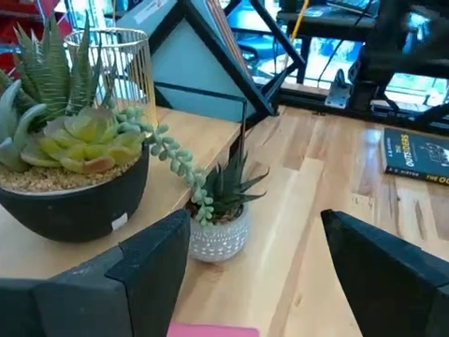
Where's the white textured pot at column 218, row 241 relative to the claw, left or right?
I'm going with left.

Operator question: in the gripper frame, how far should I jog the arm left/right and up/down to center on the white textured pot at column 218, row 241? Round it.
It's 3 cm to the left and 15 cm down in the gripper's frame.

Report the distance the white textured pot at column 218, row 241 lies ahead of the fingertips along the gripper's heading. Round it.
22 cm from the fingertips.

